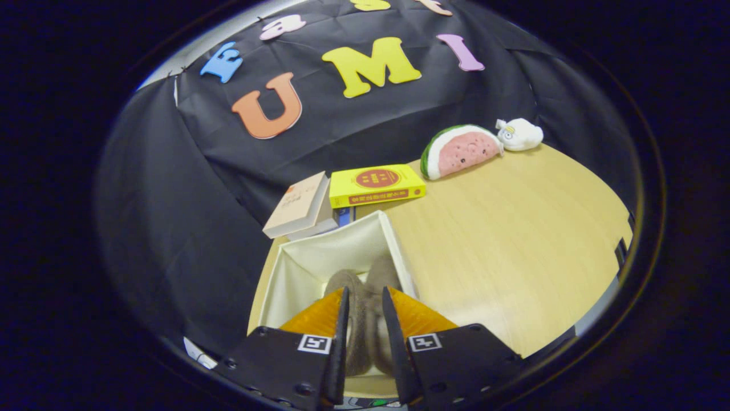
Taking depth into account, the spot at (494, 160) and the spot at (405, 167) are 34 centimeters apart.
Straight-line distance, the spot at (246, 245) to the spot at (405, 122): 106 centimeters.
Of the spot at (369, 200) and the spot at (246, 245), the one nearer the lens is the spot at (369, 200).
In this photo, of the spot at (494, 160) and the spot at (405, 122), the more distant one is the spot at (405, 122).
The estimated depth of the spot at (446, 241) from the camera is 36 centimeters.
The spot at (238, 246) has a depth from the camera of 76 centimeters.
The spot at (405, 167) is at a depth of 60 centimeters.
